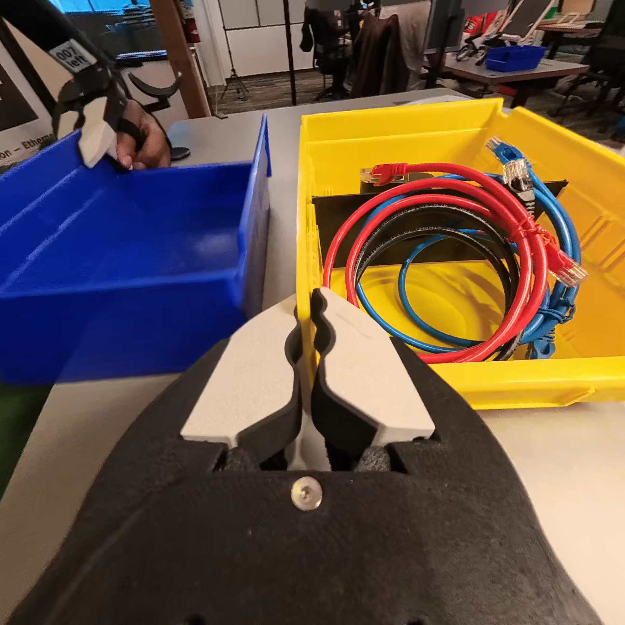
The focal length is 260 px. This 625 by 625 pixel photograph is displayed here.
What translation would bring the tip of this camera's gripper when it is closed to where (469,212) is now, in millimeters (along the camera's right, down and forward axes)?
(114, -63, 45)

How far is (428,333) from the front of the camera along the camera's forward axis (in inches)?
8.22

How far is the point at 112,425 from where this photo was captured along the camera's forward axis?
18.2cm

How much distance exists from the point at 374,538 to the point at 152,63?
4226 mm

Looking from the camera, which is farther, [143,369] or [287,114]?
[287,114]

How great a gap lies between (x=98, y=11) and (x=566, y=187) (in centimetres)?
617.5

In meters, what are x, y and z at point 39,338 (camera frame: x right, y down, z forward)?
(-0.161, 0.015, 0.155)

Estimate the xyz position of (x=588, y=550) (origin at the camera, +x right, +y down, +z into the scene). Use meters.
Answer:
(0.136, 0.118, 0.129)

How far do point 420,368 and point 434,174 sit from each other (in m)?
0.309

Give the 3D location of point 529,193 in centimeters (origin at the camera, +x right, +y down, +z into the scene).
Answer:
(14.4, -7.9, 17.4)

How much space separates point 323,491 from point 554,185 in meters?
0.270

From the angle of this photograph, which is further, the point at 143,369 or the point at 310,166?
the point at 310,166

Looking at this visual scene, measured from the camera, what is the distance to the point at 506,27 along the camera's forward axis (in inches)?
80.57

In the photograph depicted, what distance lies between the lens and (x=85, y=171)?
11.37 inches

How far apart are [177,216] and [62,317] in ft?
0.859

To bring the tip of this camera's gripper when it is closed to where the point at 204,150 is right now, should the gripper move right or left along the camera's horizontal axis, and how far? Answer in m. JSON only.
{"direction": "left", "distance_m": 0.216}

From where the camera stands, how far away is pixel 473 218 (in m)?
0.187

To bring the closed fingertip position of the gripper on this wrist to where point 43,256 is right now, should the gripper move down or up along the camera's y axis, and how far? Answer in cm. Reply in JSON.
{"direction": "up", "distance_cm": 4.0}

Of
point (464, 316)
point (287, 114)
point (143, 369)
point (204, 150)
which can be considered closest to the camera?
point (143, 369)

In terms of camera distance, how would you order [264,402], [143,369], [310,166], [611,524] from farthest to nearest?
[310,166] > [143,369] > [611,524] > [264,402]

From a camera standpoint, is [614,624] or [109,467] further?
[614,624]

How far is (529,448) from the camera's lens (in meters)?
0.160

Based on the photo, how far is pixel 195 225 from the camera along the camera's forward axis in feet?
1.120

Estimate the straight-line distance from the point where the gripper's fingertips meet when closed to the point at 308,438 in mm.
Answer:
94

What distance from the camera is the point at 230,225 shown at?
0.339 metres

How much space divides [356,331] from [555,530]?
0.509ft

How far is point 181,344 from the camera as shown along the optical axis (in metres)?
0.170
